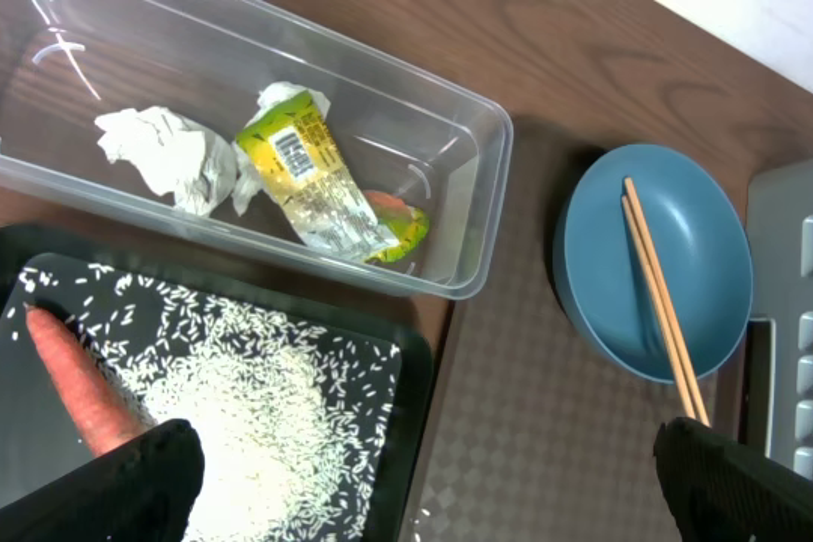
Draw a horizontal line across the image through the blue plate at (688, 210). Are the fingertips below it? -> yes
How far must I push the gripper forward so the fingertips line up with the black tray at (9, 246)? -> roughly 198 millimeters
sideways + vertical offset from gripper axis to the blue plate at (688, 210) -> right 246 millimeters, down 77 millimeters
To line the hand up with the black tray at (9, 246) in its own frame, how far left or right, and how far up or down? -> left 252 millimeters, down 43 millimeters
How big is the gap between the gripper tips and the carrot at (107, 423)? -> roughly 263 millimeters
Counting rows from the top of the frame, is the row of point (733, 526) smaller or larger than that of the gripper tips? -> larger
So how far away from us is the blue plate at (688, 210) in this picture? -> roughly 458 millimeters
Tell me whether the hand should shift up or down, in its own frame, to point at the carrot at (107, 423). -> down
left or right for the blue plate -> right
